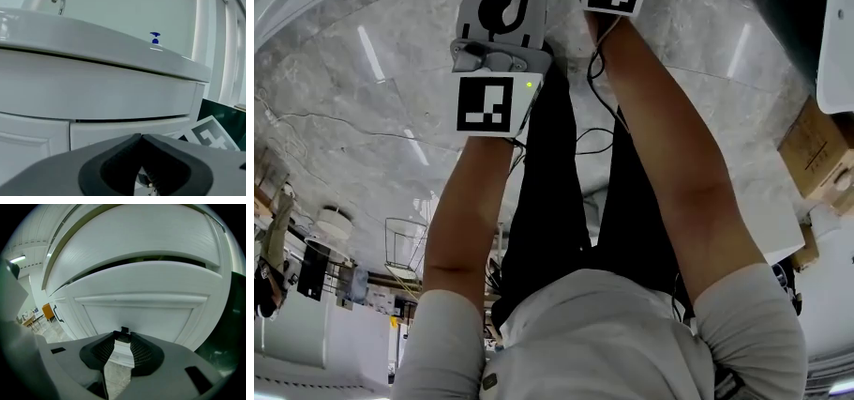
Between the surface at 113,48 and the sink at pixel 55,35, the one closer to the camera is the sink at pixel 55,35.
The distance from the surface at 208,0 to the sink at pixel 55,35 is 69.1 inches.
Between the surface at 54,81 and the surface at 157,63, the object deeper in the scene is the surface at 157,63.
Along the camera's viewing axis, the surface at 133,33 is 31.1 inches out.
From the lens, the surface at 144,101 is about 8.6 inches away.
From where the picture was taken, the surface at 237,50 is about 49.2 inches away.
The surface at 208,0 has a depth from the camera of 30.9 inches.
